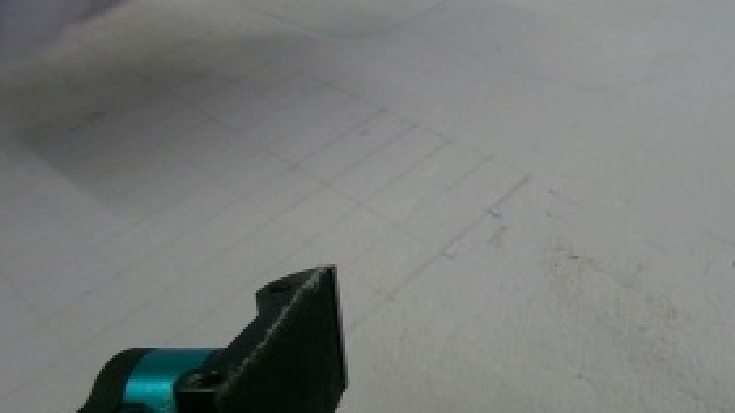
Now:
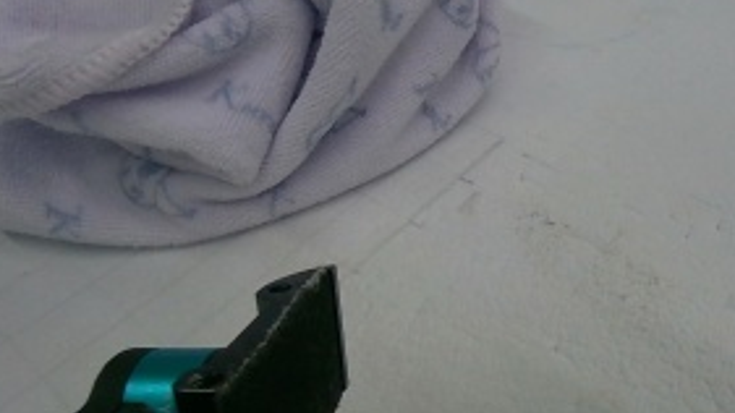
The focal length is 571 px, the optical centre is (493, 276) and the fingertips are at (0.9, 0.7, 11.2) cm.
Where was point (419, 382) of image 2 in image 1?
[451, 405]
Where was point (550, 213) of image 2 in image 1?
[574, 247]
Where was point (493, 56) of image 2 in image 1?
[518, 98]
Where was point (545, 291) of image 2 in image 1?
[569, 321]
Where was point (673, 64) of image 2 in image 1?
[692, 107]
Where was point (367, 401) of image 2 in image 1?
out of view
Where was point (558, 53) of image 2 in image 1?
[581, 95]
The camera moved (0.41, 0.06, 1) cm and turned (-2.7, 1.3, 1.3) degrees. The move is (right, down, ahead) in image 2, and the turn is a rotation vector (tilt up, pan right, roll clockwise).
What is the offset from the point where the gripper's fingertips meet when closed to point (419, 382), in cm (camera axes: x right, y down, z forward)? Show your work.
Match in image 1: (451, 405)
Lens distortion: small
Corrected for the turn = (451, 405) rotated by (2.7, -1.3, -1.3) degrees = (441, 378)
Parallax in x = 441 - 419 = 22 px
Pixels from centre = 441 - 493 = -52 px
Depth = (focal length * move right - pixels from centre * move ahead) / parallax = (571 * 0.41 - (-52) * 1) / 22 = (234.11 - (-52)) / 22 = 286.11 / 22 = 13.0 cm
Right of the camera = (x - centre x) * depth / focal length = (419 - 493) * 13.0 / 571 = -1.7 cm
Down from the camera = (y - centre y) * depth / focal length = (382 - 276) * 13.0 / 571 = 2.4 cm
From the fingertips = (right, down, depth) - fingertips = (-1.7, 2.4, 13.0) - (0.9, 0.7, 11.2) = (-2.6, 1.7, 1.8) cm
Would closing now pinch that exact spot? no
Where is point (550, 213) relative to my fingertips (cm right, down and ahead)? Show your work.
Match in image 1: (574, 247)
Lens distortion: small
Corrected for the turn = (574, 247) rotated by (2.7, -1.3, -1.3) degrees = (560, 218)
Parallax in x = 560 - 550 = 10 px
Pixels from centre = 560 - 493 = 67 px
Depth = (focal length * move right - pixels from centre * move ahead) / parallax = (571 * 0.41 - 67 * 1) / 10 = (234.11 - 67) / 10 = 167.11 / 10 = 16.7 cm
Right of the camera = (x - centre x) * depth / focal length = (550 - 493) * 16.7 / 571 = 1.7 cm
Down from the camera = (y - centre y) * depth / focal length = (213 - 276) * 16.7 / 571 = -1.8 cm
From the fingertips = (right, down, depth) - fingertips = (1.7, -1.8, 16.7) - (0.9, 0.7, 11.2) = (0.8, -2.5, 5.5) cm
Would closing now pinch that exact spot? no
